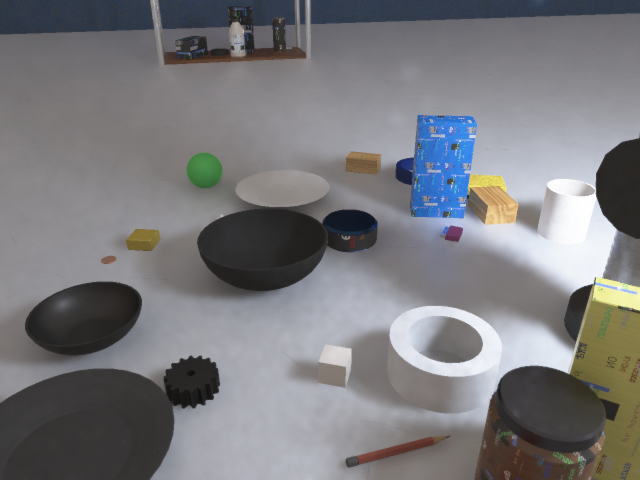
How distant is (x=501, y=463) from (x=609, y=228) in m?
0.605

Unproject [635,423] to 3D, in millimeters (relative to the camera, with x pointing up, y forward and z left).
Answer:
(-143, 417, -247)

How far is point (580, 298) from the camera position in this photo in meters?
0.633

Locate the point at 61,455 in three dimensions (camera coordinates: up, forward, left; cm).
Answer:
(-19.2, 47.7, 23.1)

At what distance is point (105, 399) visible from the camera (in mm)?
529

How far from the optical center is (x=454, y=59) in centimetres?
217.5

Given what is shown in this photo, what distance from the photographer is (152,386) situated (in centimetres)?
52.8

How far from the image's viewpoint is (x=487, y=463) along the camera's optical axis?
0.415m

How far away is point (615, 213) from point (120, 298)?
0.569 metres

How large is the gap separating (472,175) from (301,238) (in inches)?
15.69

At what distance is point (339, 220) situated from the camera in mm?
816

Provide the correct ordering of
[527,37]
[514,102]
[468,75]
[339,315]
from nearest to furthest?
1. [339,315]
2. [514,102]
3. [468,75]
4. [527,37]

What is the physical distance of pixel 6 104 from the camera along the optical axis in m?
1.570

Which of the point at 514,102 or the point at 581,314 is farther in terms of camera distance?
the point at 514,102

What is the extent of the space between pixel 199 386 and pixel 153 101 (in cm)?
126.4

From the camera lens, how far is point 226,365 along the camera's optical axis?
0.585m

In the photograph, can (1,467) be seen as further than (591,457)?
Yes
